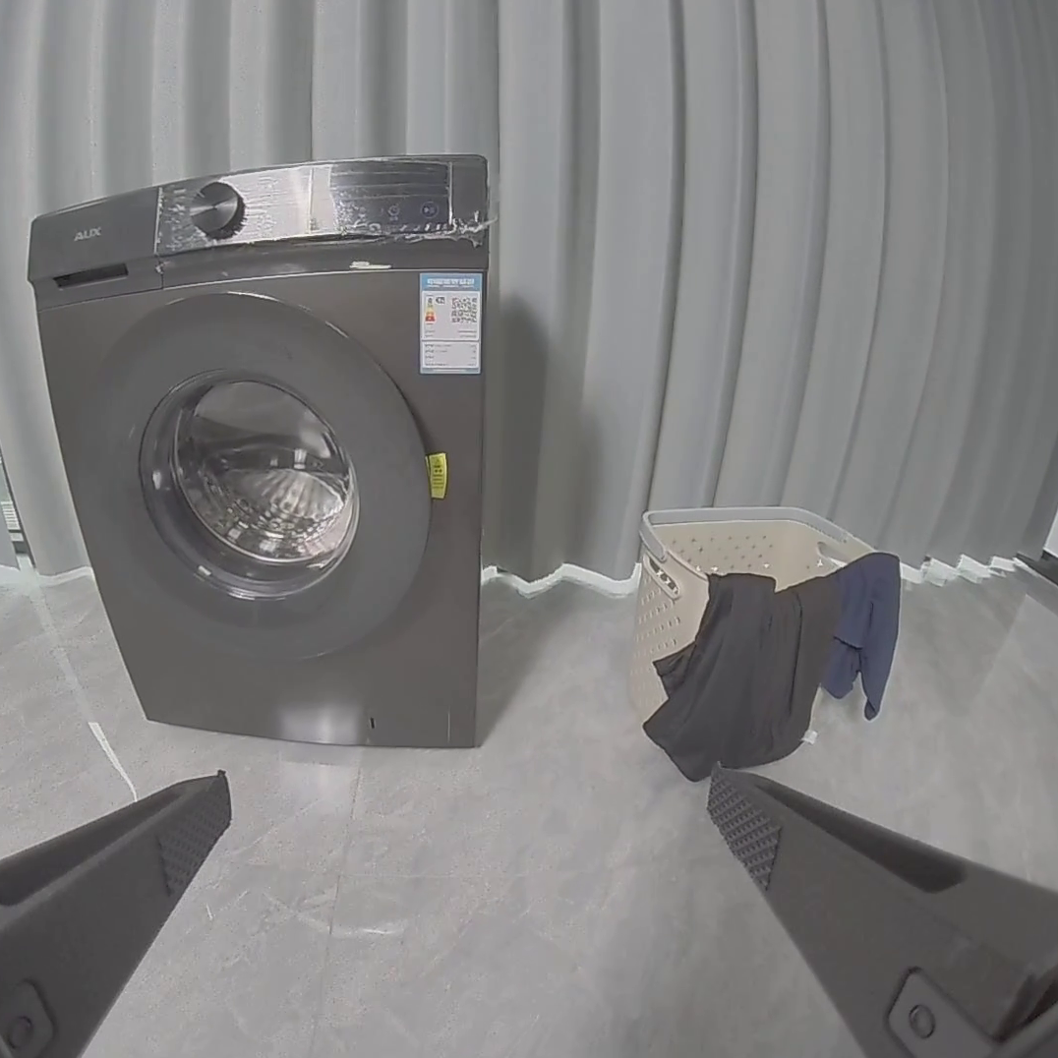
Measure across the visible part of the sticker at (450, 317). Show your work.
True span: about 10.8 cm
Edges: (450, 273), (450, 373)
Span in pixels = 373 - 273 = 100 px
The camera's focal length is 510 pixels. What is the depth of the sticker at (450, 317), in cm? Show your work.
Distance from the camera = focal length * true span / span in pixels = 510 * 10.8 / 100 = 55.1 cm
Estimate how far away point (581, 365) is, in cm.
111.5
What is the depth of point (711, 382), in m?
1.07
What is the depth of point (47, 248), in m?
0.48
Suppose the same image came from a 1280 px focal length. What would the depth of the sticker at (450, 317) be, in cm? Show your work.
Distance from the camera = focal length * true span / span in pixels = 1280 * 10.8 / 100 = 138.2 cm
